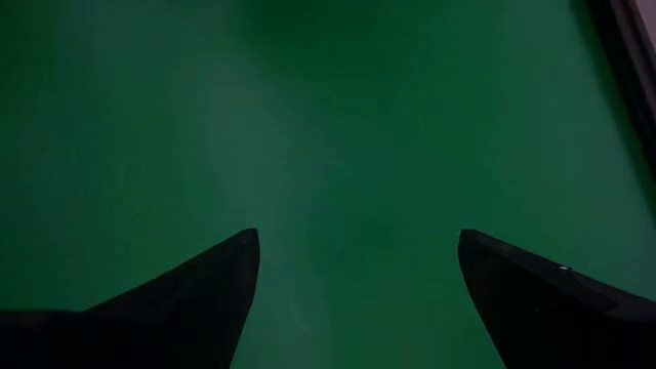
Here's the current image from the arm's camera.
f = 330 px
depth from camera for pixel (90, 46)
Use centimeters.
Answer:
27.3 centimeters
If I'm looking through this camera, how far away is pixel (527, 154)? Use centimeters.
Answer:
26.4 centimeters
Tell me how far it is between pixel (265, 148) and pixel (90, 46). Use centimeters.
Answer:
16.9 centimeters
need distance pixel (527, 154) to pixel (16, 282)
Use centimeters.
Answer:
41.8 centimeters
